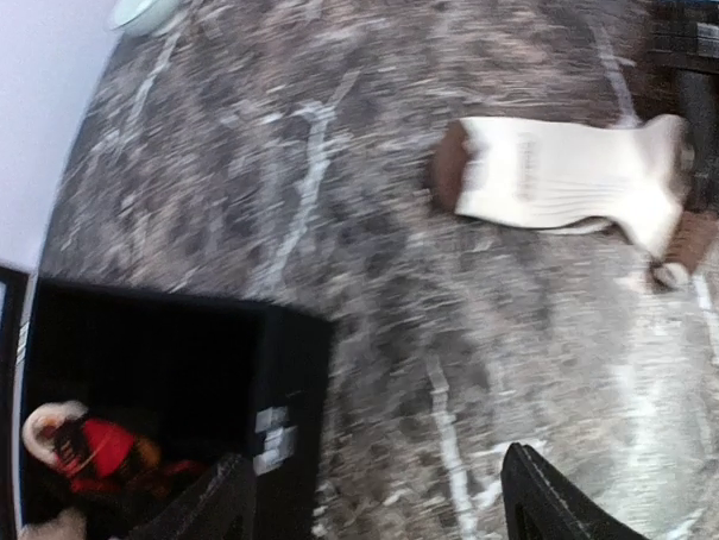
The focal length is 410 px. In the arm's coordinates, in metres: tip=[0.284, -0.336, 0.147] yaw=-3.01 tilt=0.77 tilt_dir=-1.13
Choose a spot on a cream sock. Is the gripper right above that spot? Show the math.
Cream sock: at (537, 174)
Where the gripper would land: (447, 421)
Offset right in the picture ≈ 0.066 m
Offset up in the picture ≈ 0.140 m
Picture right, in the arm's axes = (cos(yaw), sin(yaw)) = (cos(-3.01), sin(-3.01)) = (-0.991, -0.131)
Picture up, in the arm's axes = (-sin(yaw), cos(yaw)) = (0.131, -0.991)
Move = offset right × picture right + offset up × picture up = 0.066 × (-0.991, -0.131) + 0.140 × (0.131, -0.991) = (-0.047, -0.147) m
New position = tip + move = (0.284, -0.336) + (-0.047, -0.147) = (0.237, -0.483) m
Length of the move = √((-0.047)² + (-0.147)²) = 0.154 m
Lined up (within 0.02 m)? 0.154 ≥ 0.02, so no
